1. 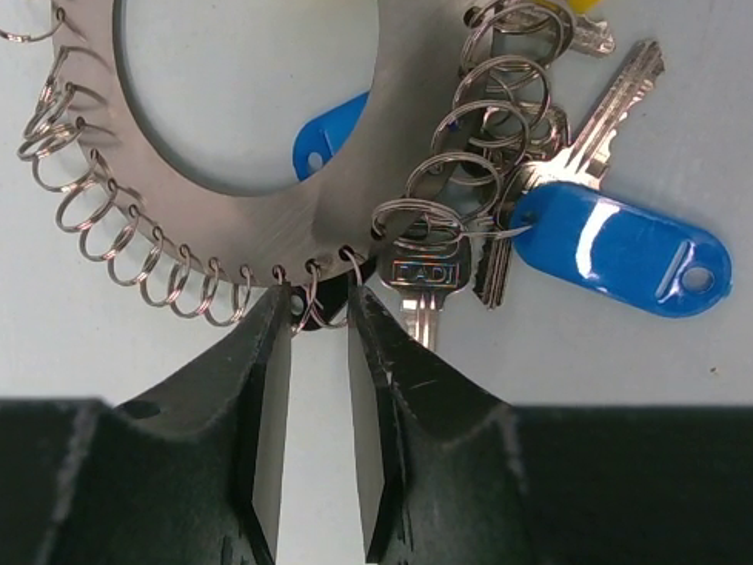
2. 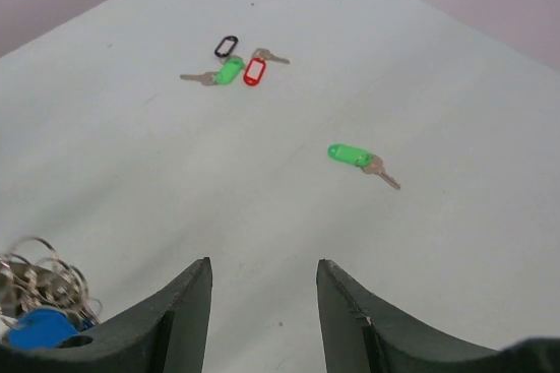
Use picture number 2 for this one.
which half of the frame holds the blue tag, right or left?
Left

